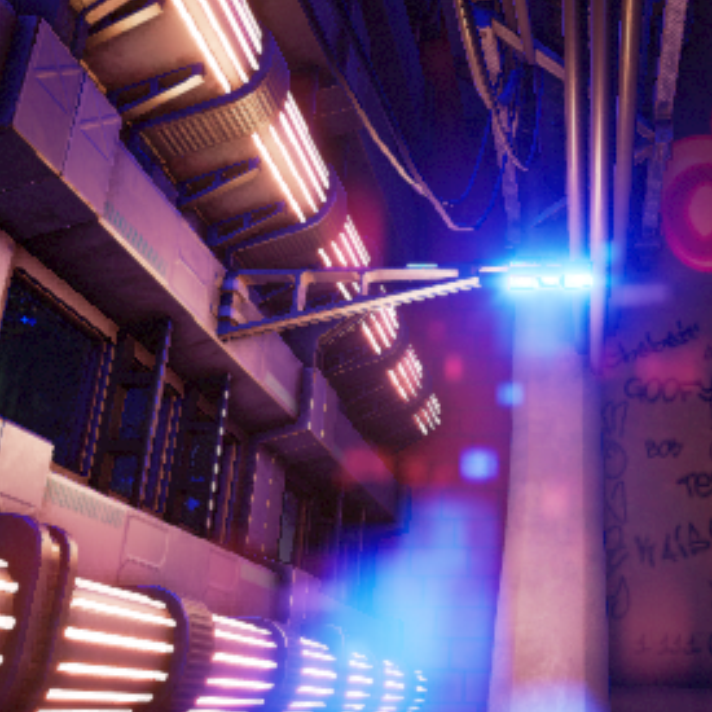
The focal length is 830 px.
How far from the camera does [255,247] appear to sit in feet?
28.9

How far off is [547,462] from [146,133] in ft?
18.9

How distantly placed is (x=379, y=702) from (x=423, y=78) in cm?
1214

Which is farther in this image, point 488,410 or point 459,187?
point 459,187

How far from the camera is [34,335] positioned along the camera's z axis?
637 centimetres

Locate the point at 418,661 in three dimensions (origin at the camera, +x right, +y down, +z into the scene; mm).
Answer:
(1050, 4996, 13134)

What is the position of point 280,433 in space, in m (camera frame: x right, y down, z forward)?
(-0.76, 0.89, 9.35)

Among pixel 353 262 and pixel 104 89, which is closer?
pixel 104 89

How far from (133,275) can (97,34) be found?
5.30 feet

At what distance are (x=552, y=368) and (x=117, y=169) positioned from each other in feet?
20.7

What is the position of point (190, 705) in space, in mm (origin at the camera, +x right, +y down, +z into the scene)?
(-1052, 2313, 5529)

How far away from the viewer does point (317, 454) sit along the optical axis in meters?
9.98

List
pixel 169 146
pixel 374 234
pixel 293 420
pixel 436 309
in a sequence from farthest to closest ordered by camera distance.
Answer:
pixel 436 309, pixel 374 234, pixel 293 420, pixel 169 146

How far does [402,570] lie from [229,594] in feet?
22.3

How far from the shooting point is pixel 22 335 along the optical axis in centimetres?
624

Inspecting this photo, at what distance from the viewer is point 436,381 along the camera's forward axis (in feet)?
49.4

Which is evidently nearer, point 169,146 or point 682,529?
point 169,146

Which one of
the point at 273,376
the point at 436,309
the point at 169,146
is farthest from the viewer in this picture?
the point at 436,309

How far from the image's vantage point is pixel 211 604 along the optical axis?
7135 millimetres

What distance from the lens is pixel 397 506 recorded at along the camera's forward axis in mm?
13795

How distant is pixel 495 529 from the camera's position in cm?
1367

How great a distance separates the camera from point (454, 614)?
1327 cm

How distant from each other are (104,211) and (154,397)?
4.97 ft
